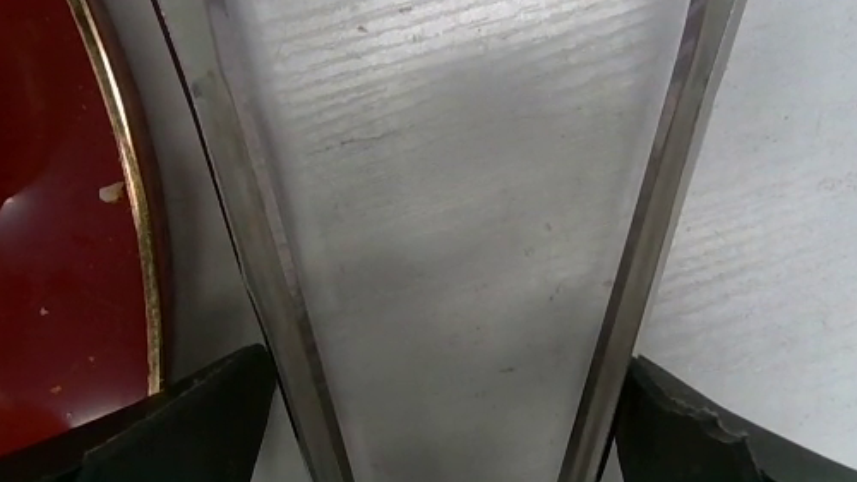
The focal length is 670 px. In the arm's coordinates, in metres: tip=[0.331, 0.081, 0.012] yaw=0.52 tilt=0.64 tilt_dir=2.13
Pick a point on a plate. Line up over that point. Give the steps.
Plate: pixel (41, 241)
Going straight down, the gripper lands at: (438, 366)
Error right in the picture ≈ -0.083 m
Error up in the picture ≈ 0.029 m
Picture right, in the arm's axes = (cos(yaw), sin(yaw)) = (cos(0.52), sin(0.52)) = (0.868, 0.497)
Picture up, in the arm's axes = (-sin(yaw), cos(yaw)) = (-0.497, 0.868)
Move = error right × picture right + error up × picture up = -0.083 × (0.868, 0.497) + 0.029 × (-0.497, 0.868) = (-0.086, -0.016) m
Target = tip + move = (0.331, 0.081) + (-0.086, -0.016) = (0.245, 0.065) m
Length of the move = √((-0.086)² + (-0.016)²) = 0.087 m
Lined up already (within 0.02 m)? 0.087 ≥ 0.02, so no
